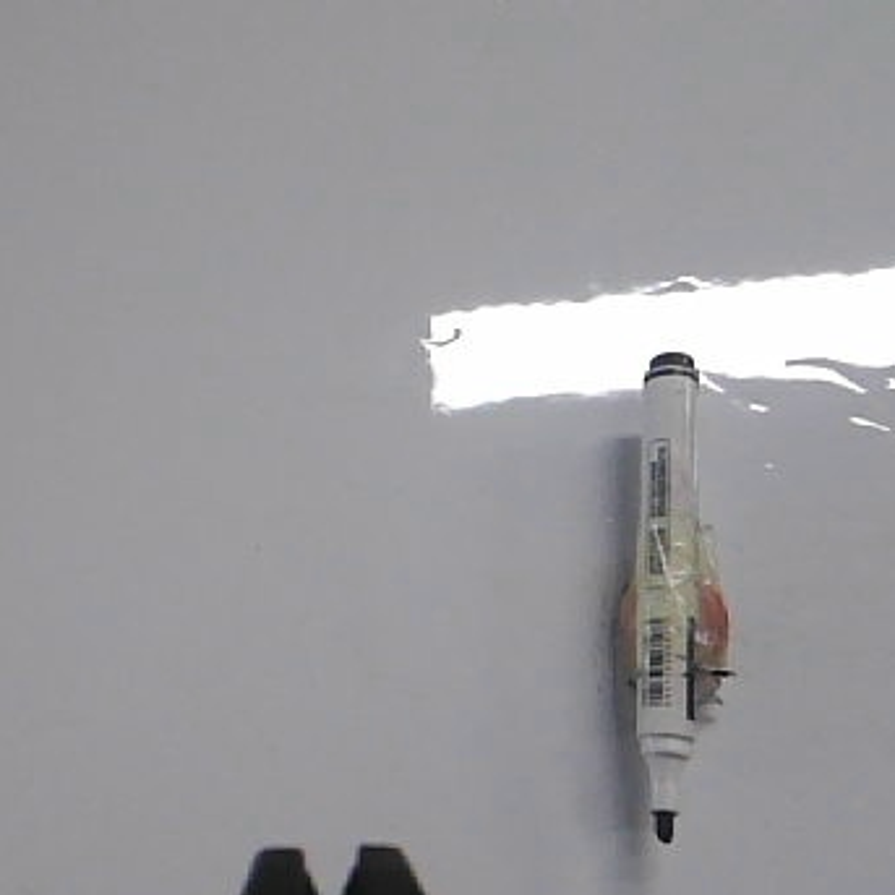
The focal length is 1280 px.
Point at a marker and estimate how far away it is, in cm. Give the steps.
Location: (671, 541)
Edges: (663, 353), (673, 838)
Size in the image = sqrt((673 - 663)**2 + (838 - 353)**2) = 485 px
Actual size ~ 13.6 cm
Distance = focal length * actual size / size in the image = 1280 * 13.6 / 485 = 35.9 cm
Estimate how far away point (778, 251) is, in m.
0.408
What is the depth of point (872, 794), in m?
0.344
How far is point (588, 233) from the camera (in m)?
0.411
